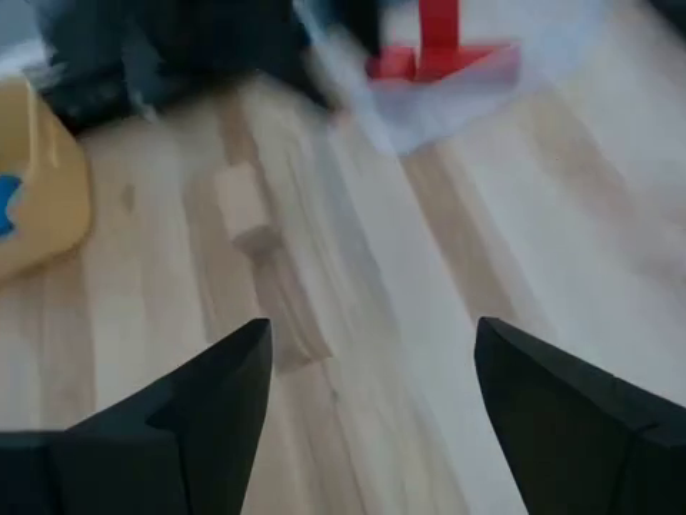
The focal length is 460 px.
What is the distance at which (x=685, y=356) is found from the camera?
0.26m

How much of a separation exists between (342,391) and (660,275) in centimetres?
20.5

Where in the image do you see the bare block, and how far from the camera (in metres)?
[245,203], 0.332 metres

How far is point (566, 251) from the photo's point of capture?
0.30 meters

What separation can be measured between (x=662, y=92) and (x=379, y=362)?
0.28 metres

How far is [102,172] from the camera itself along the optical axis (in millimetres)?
417

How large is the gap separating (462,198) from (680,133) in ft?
0.49

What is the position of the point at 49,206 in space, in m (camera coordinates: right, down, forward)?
(-0.220, -0.038, 0.341)

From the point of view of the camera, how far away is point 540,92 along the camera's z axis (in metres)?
0.36

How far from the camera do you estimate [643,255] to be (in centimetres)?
28.8

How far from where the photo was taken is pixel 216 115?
1.372 ft

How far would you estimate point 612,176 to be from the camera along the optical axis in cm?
31.5

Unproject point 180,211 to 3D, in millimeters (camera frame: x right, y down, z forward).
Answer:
(-134, -38, 379)

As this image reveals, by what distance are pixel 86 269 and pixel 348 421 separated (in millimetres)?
248

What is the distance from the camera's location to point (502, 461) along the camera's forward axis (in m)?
0.26

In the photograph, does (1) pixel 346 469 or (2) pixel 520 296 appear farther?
(2) pixel 520 296

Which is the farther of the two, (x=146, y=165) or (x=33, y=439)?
(x=146, y=165)

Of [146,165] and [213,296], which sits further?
[146,165]
